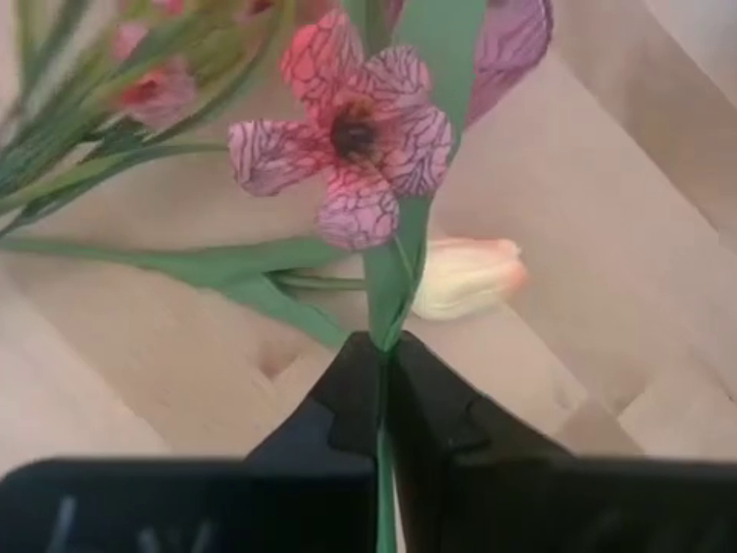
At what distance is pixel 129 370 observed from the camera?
18.8 centimetres

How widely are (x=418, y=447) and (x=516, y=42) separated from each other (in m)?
0.128

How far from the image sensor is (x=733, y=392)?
0.761 ft

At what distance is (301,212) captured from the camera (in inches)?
7.99

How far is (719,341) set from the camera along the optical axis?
0.232 meters

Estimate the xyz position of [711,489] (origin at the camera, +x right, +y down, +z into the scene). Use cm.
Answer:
(2.4, 1.5, 3.7)

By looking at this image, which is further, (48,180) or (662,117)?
(662,117)

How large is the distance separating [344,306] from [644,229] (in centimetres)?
13.7

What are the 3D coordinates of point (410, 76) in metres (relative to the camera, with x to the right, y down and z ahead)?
(0.008, -0.040, 0.100)

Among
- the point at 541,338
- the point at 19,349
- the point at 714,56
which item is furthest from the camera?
the point at 714,56

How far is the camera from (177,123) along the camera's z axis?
0.641 feet

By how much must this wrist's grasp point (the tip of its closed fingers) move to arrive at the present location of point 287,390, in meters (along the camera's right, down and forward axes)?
(-0.033, 0.028, 0.088)

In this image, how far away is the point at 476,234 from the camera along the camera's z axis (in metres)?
0.216

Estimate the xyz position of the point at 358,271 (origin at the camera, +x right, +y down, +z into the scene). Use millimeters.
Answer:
(-5, -2, 205)

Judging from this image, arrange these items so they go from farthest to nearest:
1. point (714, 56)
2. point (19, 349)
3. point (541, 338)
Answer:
point (714, 56) > point (541, 338) > point (19, 349)

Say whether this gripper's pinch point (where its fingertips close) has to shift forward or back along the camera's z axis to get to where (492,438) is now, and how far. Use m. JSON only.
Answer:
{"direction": "back", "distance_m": 0.046}

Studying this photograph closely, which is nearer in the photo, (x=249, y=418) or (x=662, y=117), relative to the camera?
(x=249, y=418)

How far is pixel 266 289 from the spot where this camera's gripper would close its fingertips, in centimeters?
9.8

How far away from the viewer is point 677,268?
0.757 feet

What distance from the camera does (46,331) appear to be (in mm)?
183

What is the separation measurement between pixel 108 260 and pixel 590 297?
201 mm

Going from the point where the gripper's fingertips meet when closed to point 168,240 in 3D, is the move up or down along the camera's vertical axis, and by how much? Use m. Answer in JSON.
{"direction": "up", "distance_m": 0.032}

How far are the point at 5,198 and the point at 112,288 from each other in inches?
2.13

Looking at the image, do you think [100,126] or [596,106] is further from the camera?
[596,106]

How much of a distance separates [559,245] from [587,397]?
2.58 inches

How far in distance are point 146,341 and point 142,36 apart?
122mm

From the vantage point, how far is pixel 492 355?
8.42 inches
